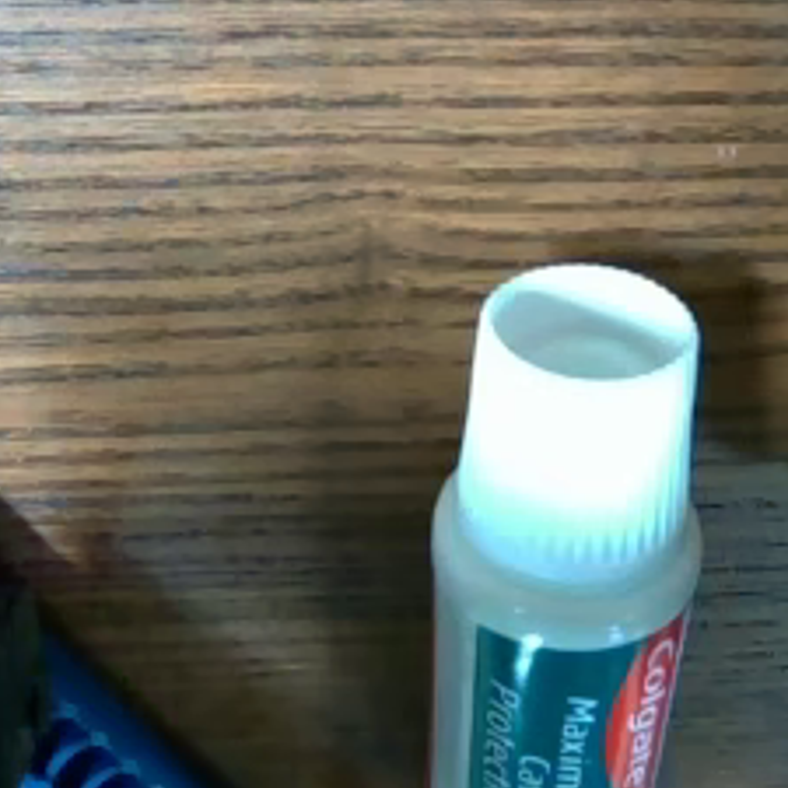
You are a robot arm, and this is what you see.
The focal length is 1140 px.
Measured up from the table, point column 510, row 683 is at 2.1cm.
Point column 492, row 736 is 2.1cm above the table.
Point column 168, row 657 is 0.0cm above the table.
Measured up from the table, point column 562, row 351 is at 1.6cm.
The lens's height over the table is 8.3cm.
